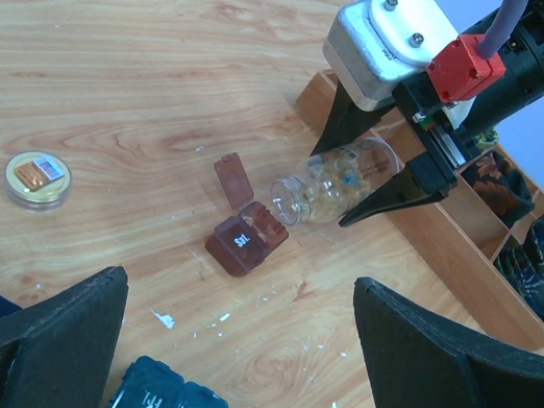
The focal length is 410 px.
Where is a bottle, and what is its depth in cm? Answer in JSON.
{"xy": [342, 175], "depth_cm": 29.0}
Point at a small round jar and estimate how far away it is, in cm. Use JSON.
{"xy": [50, 196], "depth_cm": 25.2}
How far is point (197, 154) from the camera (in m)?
0.348
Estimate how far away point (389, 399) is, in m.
0.112
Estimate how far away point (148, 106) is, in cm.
35.1
